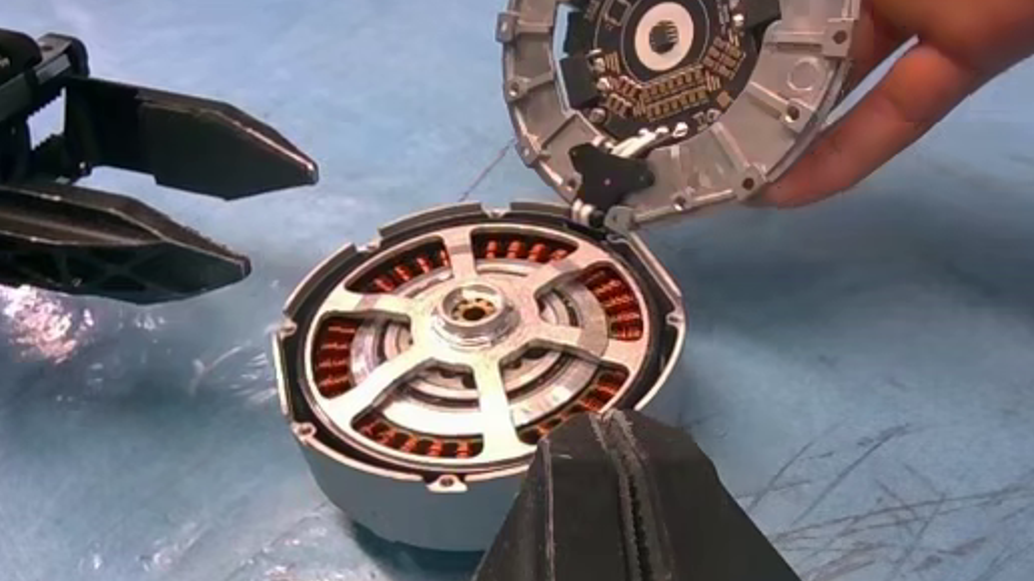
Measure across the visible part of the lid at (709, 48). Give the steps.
True span ≈ 8.1 cm
Opposite edges: (503, 48), (850, 48)
Span in the image = 850 − 503 = 347 px
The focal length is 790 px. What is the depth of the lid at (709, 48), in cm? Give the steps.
Depth = focal length × true span / span in the image = 790 × 8.1 / 347 = 18.4 cm
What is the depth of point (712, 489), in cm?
7.8
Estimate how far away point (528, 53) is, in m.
0.198
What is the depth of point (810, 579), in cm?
16.8
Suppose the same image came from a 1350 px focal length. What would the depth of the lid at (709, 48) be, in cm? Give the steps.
Depth = focal length × true span / span in the image = 1350 × 8.1 / 347 = 31.5 cm
